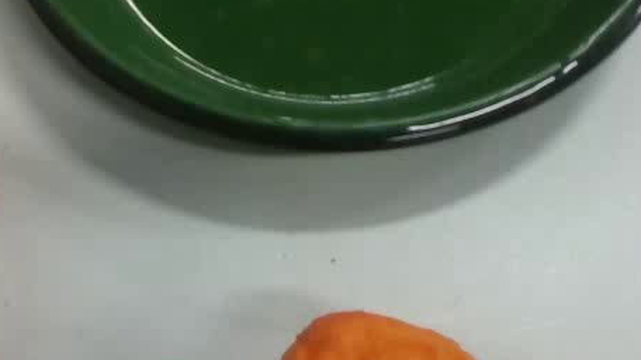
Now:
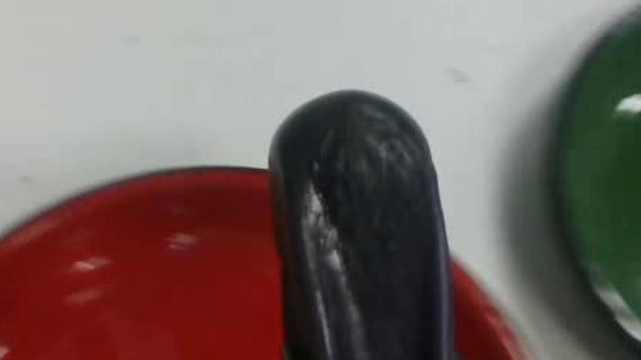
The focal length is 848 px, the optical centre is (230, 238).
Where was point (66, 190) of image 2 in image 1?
out of view
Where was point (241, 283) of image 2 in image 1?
out of view
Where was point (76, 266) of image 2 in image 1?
out of view
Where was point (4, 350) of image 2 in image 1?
out of view
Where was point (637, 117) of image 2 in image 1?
out of view
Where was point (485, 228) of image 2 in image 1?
out of view
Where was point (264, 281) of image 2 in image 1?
out of view
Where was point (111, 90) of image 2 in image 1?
out of view
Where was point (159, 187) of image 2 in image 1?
out of view
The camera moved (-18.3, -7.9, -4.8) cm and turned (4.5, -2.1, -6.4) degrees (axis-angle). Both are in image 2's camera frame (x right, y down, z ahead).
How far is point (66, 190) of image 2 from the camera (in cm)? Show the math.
Match in image 1: out of view, so can't triangulate
Depth by eye: about 36.8 cm
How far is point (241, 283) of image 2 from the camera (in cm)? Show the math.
Match in image 1: out of view, so can't triangulate
Depth by eye: about 34.4 cm
